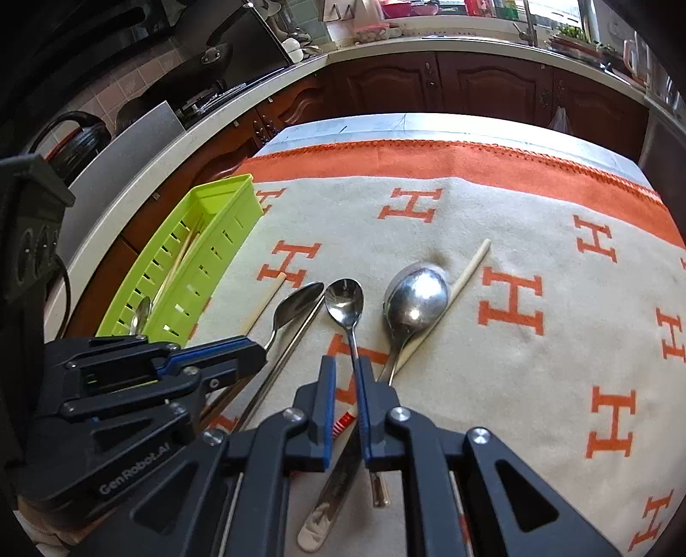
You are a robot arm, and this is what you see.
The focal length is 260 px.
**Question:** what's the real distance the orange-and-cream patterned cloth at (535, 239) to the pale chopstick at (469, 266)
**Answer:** 67 millimeters

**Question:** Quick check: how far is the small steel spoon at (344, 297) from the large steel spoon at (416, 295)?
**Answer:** 48 millimeters

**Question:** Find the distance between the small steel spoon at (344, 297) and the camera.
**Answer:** 173 millimeters

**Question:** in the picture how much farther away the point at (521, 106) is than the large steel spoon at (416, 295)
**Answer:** 345 millimeters

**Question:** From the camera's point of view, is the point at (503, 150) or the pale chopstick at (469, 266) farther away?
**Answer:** the point at (503, 150)

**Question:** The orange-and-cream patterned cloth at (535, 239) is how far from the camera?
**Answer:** 159 millimeters

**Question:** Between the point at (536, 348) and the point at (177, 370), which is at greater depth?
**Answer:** the point at (536, 348)

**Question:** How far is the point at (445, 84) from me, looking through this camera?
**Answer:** 558 millimeters

